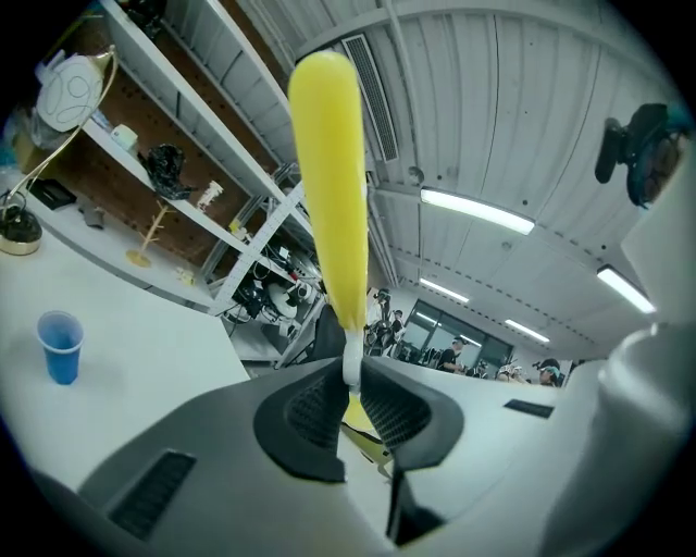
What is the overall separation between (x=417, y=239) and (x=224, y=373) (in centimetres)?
355.6

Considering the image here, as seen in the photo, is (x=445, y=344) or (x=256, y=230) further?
(x=445, y=344)

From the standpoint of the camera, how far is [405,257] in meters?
3.992

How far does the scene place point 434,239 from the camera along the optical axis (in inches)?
115.15

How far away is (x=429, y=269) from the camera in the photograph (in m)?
3.763

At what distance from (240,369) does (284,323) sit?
1.208 metres

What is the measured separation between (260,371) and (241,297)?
3.002 feet

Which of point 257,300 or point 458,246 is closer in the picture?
point 257,300

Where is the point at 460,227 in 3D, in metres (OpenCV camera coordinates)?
(1.734, -0.775, 2.269)

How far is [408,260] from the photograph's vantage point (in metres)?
3.955

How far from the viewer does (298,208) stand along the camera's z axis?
1.251 metres

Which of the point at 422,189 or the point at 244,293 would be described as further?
the point at 422,189

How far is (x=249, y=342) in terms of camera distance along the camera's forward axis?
1.557 metres

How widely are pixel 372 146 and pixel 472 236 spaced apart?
2.023 m

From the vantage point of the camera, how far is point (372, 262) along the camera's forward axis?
4204mm

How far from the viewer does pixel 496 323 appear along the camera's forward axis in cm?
410.4

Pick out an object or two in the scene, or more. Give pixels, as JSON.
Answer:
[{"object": "handle", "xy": [332, 163]}]

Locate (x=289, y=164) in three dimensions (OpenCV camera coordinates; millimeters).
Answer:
(-637, -1169, 1462)
